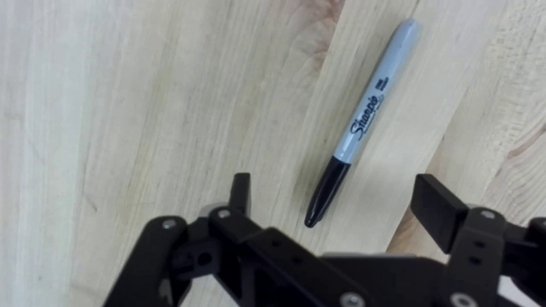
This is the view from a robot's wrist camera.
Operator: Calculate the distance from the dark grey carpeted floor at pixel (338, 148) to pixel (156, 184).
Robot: No dark grey carpeted floor visible
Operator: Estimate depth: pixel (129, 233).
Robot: 22.5 cm
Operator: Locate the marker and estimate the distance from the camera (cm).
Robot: (362, 121), 18.2 cm
